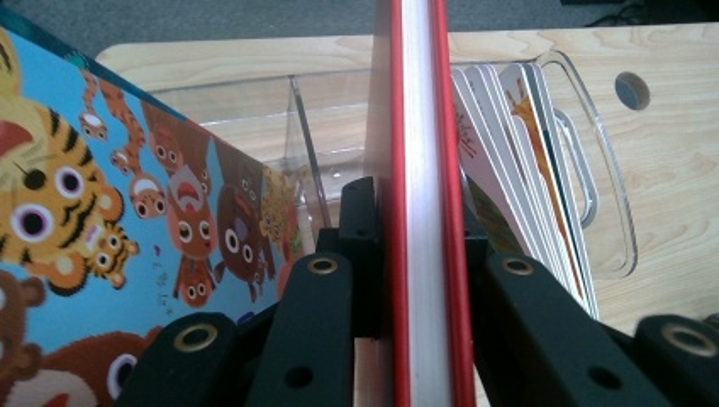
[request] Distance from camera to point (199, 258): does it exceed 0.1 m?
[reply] yes
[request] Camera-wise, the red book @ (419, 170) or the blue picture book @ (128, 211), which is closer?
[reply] the red book
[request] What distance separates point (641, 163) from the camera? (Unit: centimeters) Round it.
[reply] 41 cm
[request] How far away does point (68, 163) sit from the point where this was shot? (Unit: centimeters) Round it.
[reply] 10 cm
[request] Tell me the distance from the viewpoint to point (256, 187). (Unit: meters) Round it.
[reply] 0.22 m
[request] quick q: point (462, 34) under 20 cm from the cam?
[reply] no
